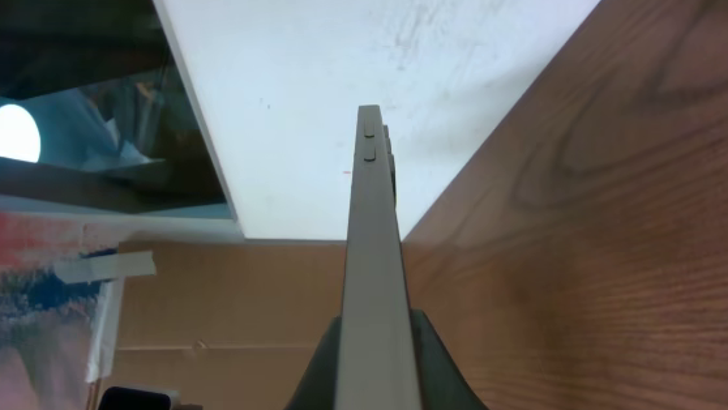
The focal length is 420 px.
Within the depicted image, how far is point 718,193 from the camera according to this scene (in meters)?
0.235

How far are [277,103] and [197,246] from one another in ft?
1.757

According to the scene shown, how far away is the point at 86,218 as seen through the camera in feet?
2.901

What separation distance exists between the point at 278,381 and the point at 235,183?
1.322 feet

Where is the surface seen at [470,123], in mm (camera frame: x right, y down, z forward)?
(128, -98, 505)

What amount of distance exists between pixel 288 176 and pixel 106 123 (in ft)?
0.961

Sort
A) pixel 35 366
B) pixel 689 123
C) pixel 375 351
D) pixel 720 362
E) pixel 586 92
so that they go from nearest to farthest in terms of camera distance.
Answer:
1. pixel 375 351
2. pixel 720 362
3. pixel 689 123
4. pixel 586 92
5. pixel 35 366

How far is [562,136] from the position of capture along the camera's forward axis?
14.93 inches

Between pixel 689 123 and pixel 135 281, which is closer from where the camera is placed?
pixel 689 123

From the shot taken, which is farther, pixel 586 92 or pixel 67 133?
pixel 67 133

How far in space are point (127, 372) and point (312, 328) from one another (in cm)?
35.1

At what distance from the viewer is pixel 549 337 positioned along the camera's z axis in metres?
0.390

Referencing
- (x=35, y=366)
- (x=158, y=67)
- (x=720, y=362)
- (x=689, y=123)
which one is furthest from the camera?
(x=35, y=366)

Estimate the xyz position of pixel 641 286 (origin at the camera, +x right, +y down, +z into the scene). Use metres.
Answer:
(0.189, 0.056, 0.287)

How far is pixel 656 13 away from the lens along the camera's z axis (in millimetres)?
279

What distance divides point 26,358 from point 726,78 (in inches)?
41.30

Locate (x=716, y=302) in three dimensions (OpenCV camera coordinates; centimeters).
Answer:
(19.7, 5.4, 23.5)

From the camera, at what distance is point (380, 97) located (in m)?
0.459

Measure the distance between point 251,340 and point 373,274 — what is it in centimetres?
83.7

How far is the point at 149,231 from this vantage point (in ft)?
2.936

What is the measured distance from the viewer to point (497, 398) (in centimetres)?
48.7

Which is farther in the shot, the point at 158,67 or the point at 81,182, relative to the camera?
the point at 81,182

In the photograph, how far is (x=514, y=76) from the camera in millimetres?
425
